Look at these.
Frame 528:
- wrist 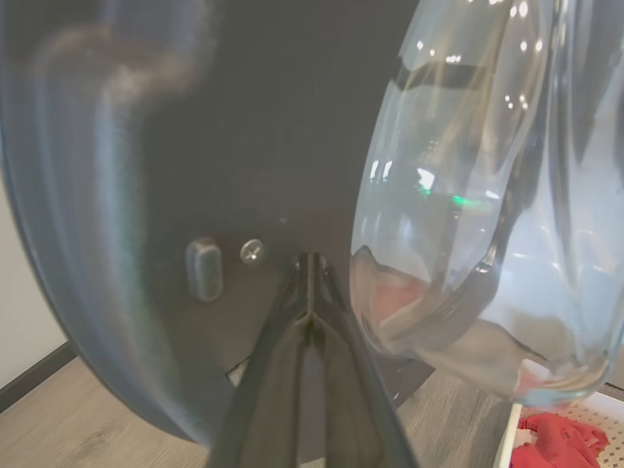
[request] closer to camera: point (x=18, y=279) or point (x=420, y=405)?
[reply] Point (x=420, y=405)
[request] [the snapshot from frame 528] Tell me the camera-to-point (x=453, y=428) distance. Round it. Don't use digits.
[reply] Twenty-one inches
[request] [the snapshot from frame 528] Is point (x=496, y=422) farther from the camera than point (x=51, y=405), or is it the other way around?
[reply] Point (x=51, y=405)
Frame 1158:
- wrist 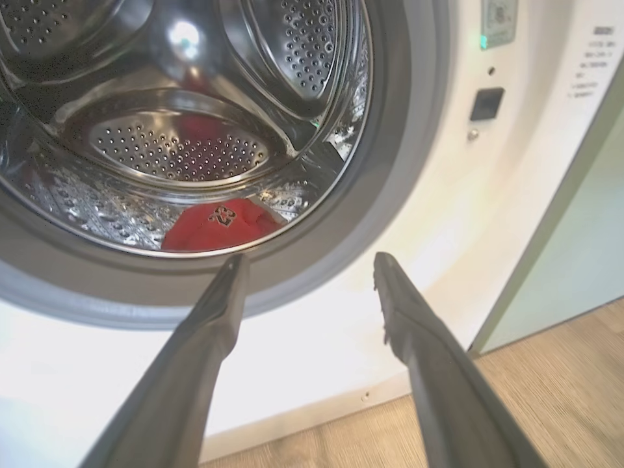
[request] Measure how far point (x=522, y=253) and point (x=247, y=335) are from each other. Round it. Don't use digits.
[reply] Twelve inches
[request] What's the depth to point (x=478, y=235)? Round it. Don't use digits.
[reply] Eleven inches
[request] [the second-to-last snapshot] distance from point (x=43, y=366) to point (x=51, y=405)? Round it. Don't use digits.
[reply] Four inches
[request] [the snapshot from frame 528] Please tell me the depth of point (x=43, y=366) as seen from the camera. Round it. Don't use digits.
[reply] Twenty-eight inches
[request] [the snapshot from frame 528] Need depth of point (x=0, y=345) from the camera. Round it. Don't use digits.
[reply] Twenty-six inches
